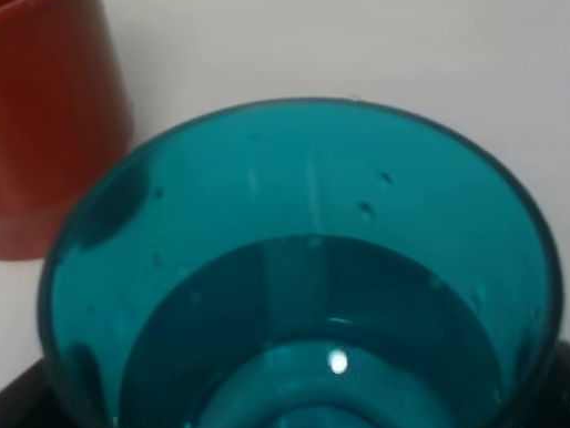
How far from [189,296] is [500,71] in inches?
7.85

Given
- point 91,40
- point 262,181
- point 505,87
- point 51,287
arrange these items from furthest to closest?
point 505,87 > point 91,40 > point 262,181 > point 51,287

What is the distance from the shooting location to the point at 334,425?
0.150 metres

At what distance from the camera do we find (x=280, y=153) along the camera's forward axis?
124 millimetres

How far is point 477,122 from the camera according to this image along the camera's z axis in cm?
26.0

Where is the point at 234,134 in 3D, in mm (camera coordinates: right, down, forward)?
(-9, -14, 119)

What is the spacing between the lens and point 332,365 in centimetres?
15.3

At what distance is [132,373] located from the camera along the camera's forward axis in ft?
0.392

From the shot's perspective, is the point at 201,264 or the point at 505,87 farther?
the point at 505,87

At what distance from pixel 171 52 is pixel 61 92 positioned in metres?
0.131

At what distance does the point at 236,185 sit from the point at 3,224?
112mm

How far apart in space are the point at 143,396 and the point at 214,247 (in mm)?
31

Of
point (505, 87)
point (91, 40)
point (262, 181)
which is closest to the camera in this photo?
point (262, 181)

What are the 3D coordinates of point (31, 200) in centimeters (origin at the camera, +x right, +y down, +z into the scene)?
(-7.6, -0.4, 20.3)

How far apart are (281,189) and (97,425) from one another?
0.204ft

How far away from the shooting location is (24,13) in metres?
0.166

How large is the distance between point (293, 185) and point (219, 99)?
0.531 ft

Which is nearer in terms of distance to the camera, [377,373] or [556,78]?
[377,373]

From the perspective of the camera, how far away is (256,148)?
4.80 inches

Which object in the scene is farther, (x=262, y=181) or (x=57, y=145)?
(x=57, y=145)

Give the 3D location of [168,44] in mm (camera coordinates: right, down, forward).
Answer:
(-55, -80, 317)

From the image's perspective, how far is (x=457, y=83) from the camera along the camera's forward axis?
0.279 meters

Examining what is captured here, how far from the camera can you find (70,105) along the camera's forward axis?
0.192 m
